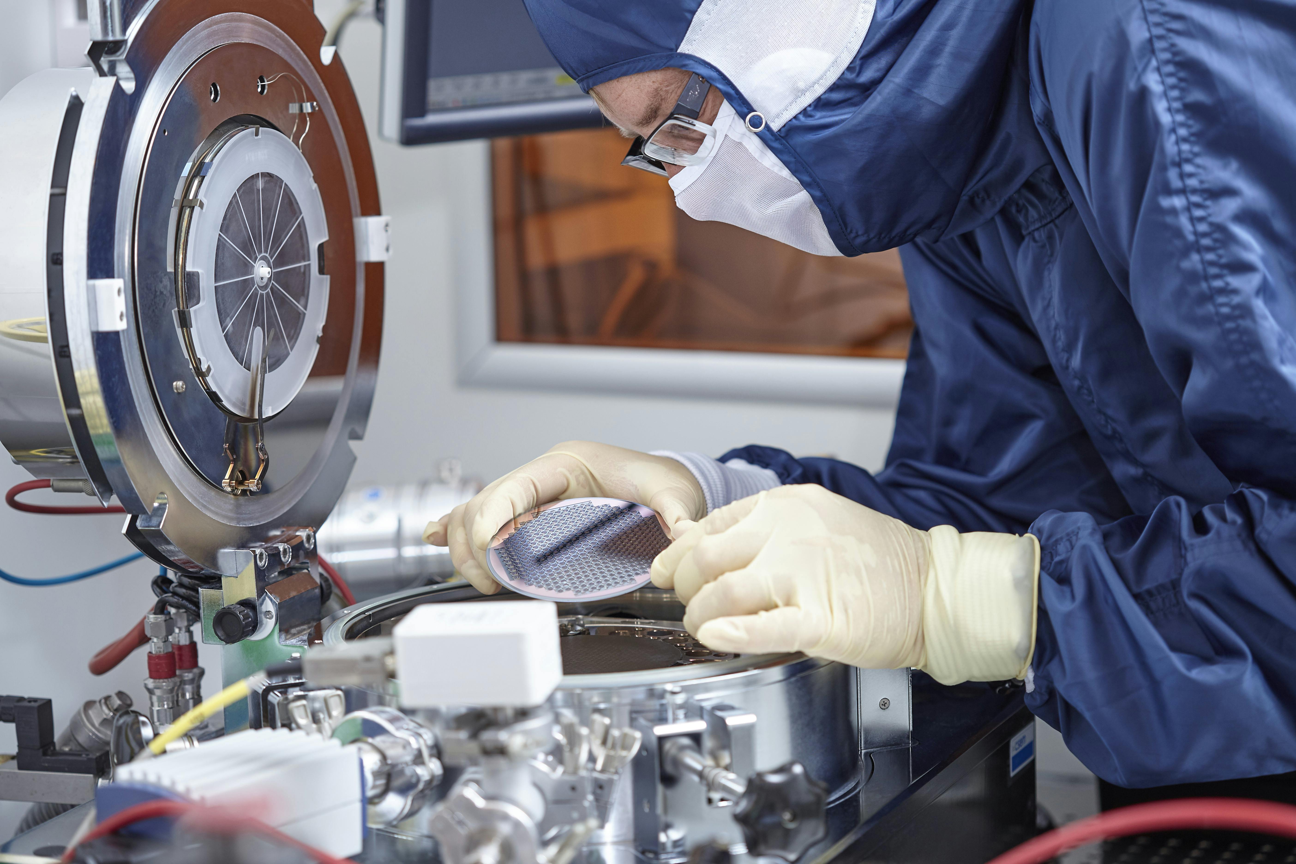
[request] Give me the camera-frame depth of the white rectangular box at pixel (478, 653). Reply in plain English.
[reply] 79.7 centimetres from the camera.
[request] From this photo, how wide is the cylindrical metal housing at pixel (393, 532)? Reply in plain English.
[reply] Just about 9.0 centimetres.
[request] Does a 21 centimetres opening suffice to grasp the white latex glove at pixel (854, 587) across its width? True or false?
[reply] True.
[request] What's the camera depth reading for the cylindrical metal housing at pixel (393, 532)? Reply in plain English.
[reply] It's 135.2 centimetres away.
